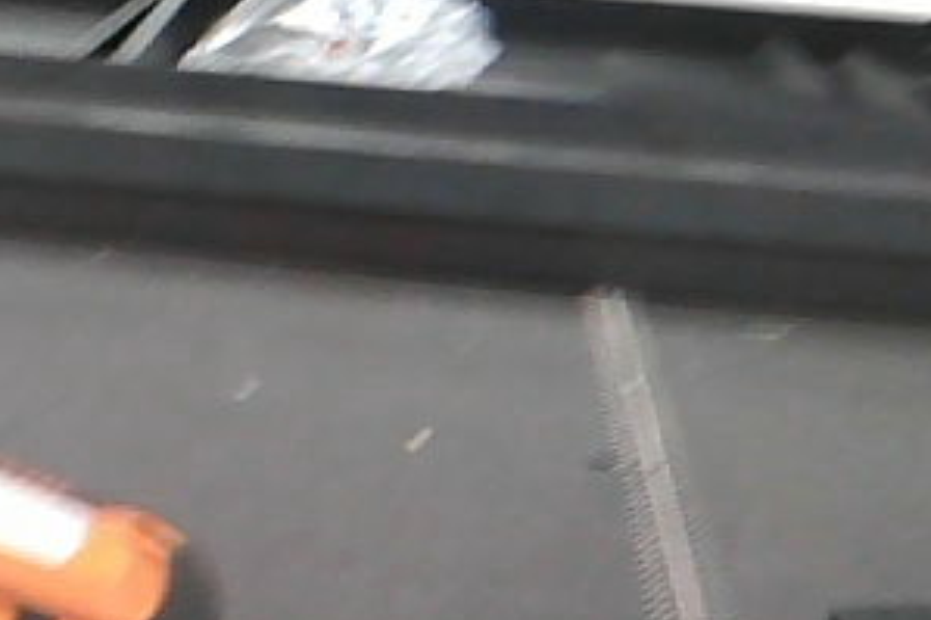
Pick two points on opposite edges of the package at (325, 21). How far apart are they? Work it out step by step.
True size ≈ 29.9 cm
Edge pixels: (230, 13), (493, 36)
Apparent size = √((493 - 230)² + (36 - 13)²) = 264 px
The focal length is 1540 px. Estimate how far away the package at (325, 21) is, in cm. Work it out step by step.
Depth = focal length × true size / apparent size = 1540 × 29.9 / 264 = 174.4 cm
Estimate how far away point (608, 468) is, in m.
0.734
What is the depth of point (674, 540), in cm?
67.8
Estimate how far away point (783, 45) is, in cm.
190.8
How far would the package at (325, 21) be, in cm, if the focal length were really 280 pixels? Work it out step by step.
Depth = focal length × true size / apparent size = 280 × 29.9 / 264 = 31.7 cm
